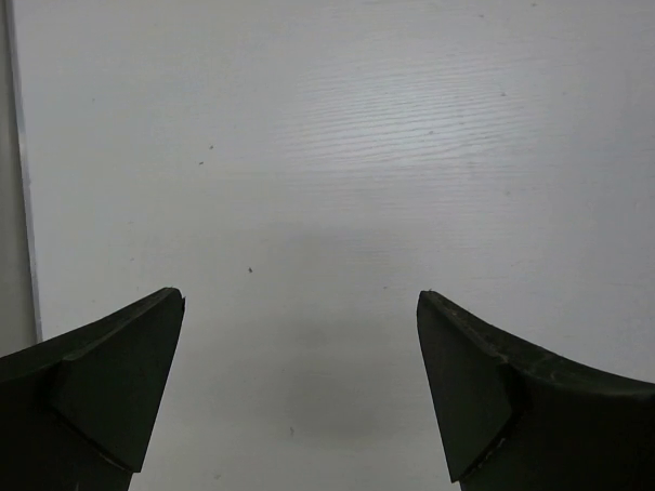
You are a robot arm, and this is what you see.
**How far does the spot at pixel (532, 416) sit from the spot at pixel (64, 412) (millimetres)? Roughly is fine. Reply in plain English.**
Around 86 millimetres, point to point.

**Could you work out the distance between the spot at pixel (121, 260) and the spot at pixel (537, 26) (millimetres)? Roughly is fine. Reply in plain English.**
Straight line: 375 millimetres.

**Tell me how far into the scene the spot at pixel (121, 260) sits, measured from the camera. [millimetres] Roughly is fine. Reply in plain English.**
Approximately 358 millimetres.

